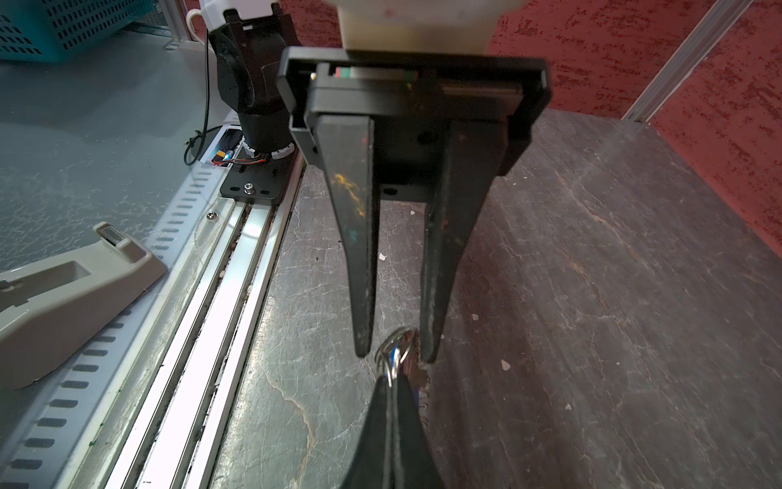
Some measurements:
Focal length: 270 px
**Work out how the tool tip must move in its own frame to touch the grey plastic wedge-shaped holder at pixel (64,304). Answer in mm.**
Move the gripper 238 mm to the left, 41 mm down and 95 mm forward.

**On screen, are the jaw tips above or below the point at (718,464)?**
In the 2D image, the jaw tips are above the point at (718,464).

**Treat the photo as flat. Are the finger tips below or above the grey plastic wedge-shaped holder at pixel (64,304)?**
In the photo, the finger tips are below the grey plastic wedge-shaped holder at pixel (64,304).

